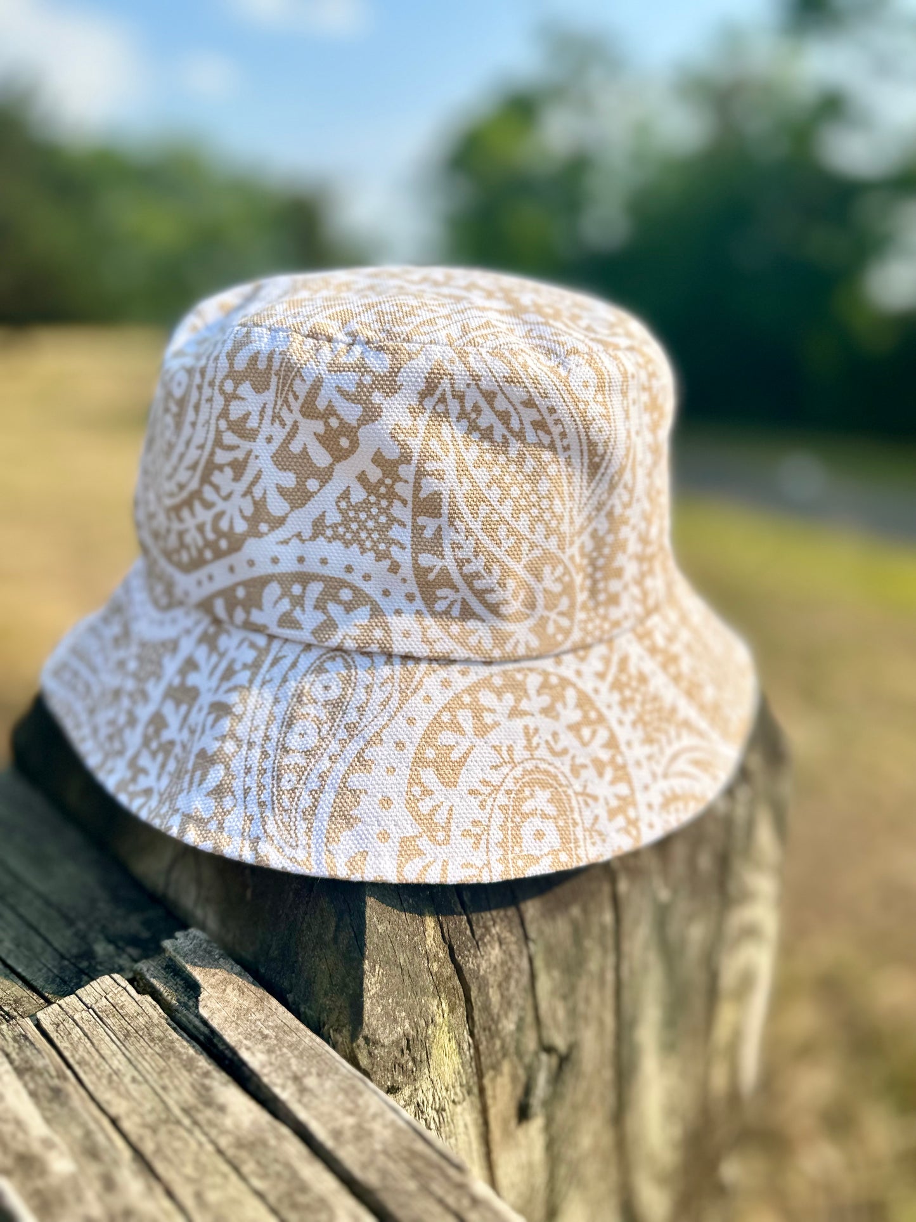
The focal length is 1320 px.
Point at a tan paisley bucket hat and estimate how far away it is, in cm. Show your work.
Pixel: (409, 590)
Edges: (141, 541), (741, 644)
Apparent span = sqrt((741 - 141)**2 + (644 - 541)**2) = 609 px
Actual span ~ 22.5 cm
Depth = focal length * actual span / apparent span = 1320 * 22.5 / 609 = 48.8 cm
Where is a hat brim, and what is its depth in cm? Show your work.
Pixel: (403, 741)
Edges: (61, 726), (740, 751)
Apparent span = sqrt((740 - 61)**2 + (751 - 726)**2) = 679 px
Actual span ~ 25.1 cm
Depth = focal length * actual span / apparent span = 1320 * 25.1 / 679 = 48.8 cm
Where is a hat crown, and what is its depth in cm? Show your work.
Pixel: (411, 466)
Edges: (143, 455), (667, 477)
Apparent span = sqrt((667 - 143)**2 + (477 - 455)**2) = 524 px
Actual span ~ 19.4 cm
Depth = focal length * actual span / apparent span = 1320 * 19.4 / 524 = 48.9 cm
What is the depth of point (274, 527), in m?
0.487
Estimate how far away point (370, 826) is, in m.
0.462
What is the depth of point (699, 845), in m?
0.580
